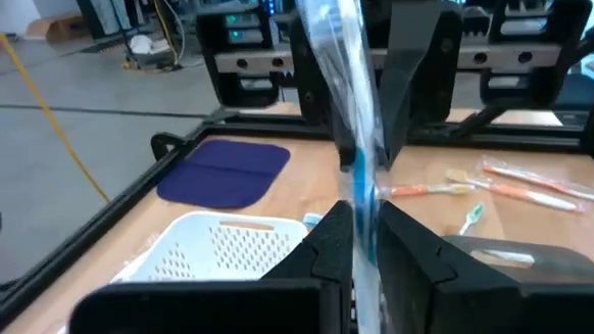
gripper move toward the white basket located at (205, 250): 147 millimetres left; 170 millimetres down; 208 millimetres forward
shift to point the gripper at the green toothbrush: 187 millimetres right; 176 millimetres down
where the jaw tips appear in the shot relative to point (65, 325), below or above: above
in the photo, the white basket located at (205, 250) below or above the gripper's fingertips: below
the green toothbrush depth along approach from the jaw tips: 297 millimetres
